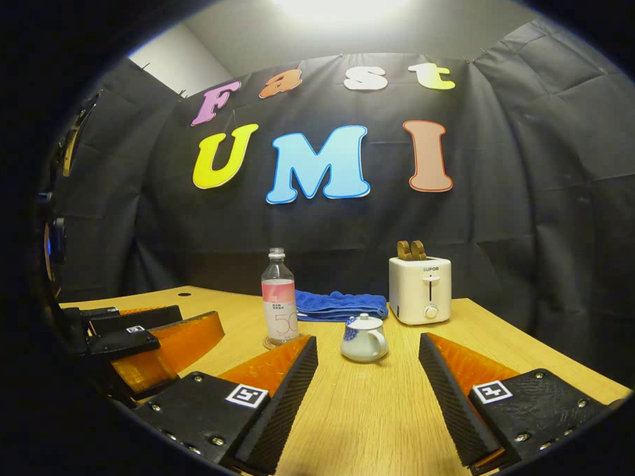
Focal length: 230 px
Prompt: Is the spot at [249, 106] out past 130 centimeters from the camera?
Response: No.

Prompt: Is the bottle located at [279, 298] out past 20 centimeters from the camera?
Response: Yes.

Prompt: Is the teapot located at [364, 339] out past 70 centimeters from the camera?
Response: No.

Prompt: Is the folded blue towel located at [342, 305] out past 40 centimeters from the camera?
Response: Yes.

